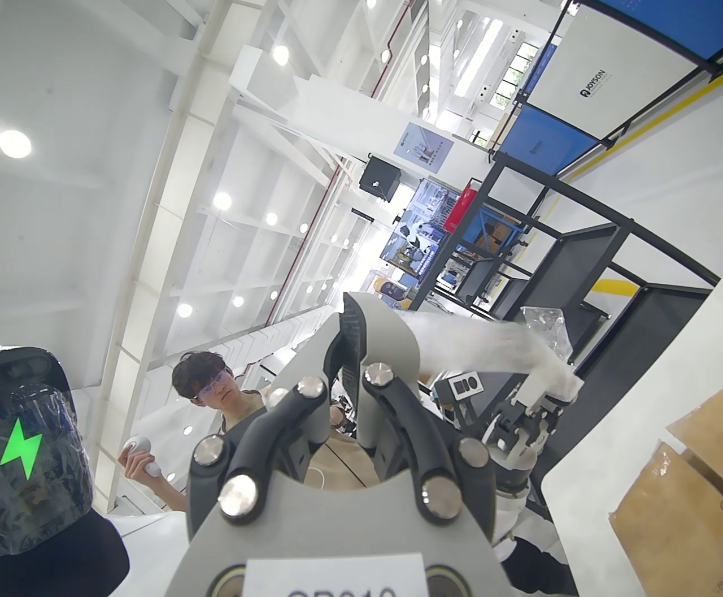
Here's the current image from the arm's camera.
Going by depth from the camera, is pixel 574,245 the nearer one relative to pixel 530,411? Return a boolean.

False

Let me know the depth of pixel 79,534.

~27.5 cm

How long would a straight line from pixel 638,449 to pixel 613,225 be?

~49.4 cm

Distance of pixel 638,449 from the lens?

~45.5 cm

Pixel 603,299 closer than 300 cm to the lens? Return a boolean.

True

